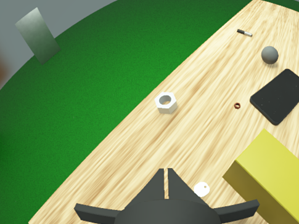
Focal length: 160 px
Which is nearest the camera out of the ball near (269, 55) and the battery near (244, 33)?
The ball is in front.
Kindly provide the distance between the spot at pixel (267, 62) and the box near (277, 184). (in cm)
Estimated: 26.2 cm.
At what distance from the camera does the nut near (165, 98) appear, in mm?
Roughly 269 mm.
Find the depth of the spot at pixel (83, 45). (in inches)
I'd estimate 91.0 in.
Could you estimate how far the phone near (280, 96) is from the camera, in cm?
It's about 20.3 cm away.
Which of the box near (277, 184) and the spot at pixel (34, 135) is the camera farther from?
I think the spot at pixel (34, 135).
